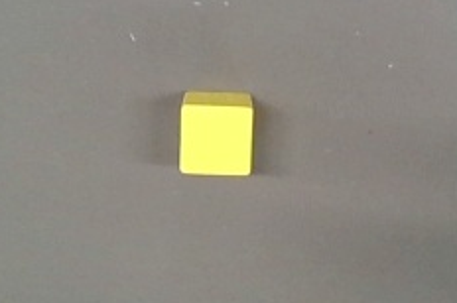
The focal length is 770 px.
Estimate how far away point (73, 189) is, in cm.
58.9
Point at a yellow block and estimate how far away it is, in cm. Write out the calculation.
Pixel: (217, 119)
Endpoints: (182, 132), (251, 135)
Apparent size = sqrt((251 - 182)**2 + (135 - 132)**2) = 69 px
True size ~ 4.8 cm
Depth = focal length * true size / apparent size = 770 * 4.8 / 69 = 53.6 cm
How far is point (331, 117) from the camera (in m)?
0.579
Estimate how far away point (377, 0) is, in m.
0.564
